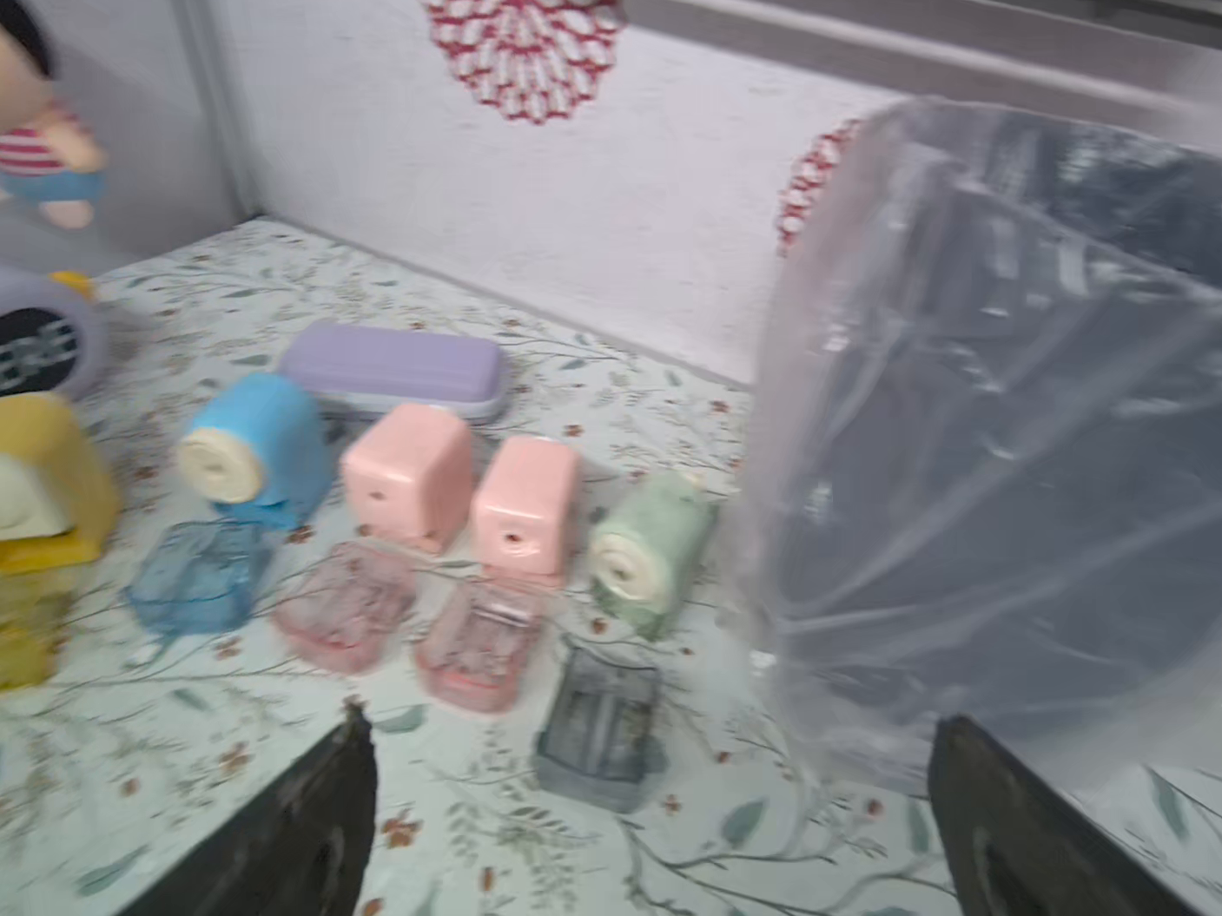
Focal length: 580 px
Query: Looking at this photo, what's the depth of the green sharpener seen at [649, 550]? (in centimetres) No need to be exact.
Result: Approx. 32cm
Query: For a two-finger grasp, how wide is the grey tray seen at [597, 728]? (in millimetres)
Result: Approx. 65mm
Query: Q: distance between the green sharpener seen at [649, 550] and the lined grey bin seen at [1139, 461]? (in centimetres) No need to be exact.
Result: Approx. 21cm
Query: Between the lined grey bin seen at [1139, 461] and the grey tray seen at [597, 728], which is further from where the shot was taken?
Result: The grey tray
